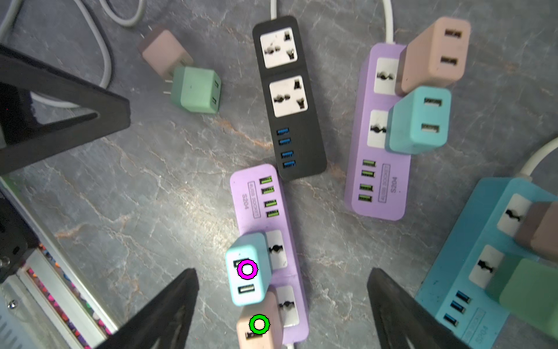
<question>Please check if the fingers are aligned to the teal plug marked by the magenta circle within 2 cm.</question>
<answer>No</answer>
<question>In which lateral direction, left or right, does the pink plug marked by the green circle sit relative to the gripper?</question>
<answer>Left</answer>
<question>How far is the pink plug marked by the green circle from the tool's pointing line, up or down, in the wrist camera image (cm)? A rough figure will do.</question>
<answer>Down: 7 cm</answer>
